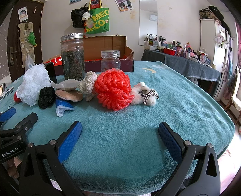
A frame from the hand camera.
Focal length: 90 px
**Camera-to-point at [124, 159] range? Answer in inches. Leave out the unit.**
3.0

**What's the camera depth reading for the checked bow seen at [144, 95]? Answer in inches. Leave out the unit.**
6.0

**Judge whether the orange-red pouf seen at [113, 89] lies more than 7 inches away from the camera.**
No

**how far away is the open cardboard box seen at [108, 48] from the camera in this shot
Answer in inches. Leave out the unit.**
19.0

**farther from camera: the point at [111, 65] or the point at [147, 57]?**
point at [147, 57]

